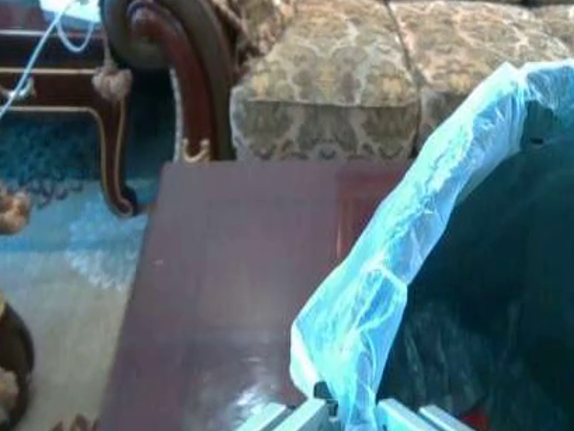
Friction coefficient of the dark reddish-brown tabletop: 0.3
1. What depth would a depth sensor at the camera report for point (265, 141)?
1241mm.
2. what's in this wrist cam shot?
A living room view with a dark reddish-brown table, a patterned sofa with a carved wooden arm, and a dark container with a translucent bluish plastic liner on the right, with gripper fingers at the bottom edge.
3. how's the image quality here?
It's soft and a bit blurry, with a bluish tint and some glare on the tabletop.
4. Camera-to-point (118, 136) range?
Estimated at 1371mm.
5. How far is the bag seen at (541, 194) from me, looking through this camera?
The bag seen at (541, 194) sits about 242mm away.
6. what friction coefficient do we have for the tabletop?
The tabletop's friction coefficient is 0.3.
